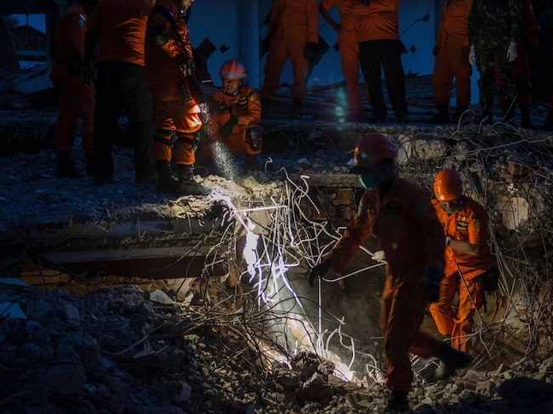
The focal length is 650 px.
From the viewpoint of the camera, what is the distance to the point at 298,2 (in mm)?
7944

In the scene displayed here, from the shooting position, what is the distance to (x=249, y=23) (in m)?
10.9

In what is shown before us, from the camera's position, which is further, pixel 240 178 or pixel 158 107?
pixel 240 178

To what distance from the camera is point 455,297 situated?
736 cm

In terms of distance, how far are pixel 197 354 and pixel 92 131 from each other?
2888 millimetres

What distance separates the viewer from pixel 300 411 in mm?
4634

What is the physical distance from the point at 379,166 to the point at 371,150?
11 centimetres

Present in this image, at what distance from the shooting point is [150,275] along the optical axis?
542 centimetres

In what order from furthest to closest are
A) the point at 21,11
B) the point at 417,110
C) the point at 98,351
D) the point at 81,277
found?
the point at 21,11, the point at 417,110, the point at 81,277, the point at 98,351

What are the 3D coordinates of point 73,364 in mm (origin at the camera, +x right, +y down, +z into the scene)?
(-1175, 915, 3788)

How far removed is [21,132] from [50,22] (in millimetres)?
3945

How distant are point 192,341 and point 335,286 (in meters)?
2.98

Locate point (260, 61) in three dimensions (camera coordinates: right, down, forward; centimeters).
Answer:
(-28, -249, 1111)

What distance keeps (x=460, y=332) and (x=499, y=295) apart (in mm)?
1151

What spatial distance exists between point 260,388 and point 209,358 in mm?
443

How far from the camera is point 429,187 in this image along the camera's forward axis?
686cm

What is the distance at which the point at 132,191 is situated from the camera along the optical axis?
19.0 feet

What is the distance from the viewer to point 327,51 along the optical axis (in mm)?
11257

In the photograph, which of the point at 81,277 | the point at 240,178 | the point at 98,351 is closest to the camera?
the point at 98,351

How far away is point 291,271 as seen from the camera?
269 inches

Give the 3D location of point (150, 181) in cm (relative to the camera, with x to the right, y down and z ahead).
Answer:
(-119, -24, 614)

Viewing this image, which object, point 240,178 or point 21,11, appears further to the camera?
point 21,11
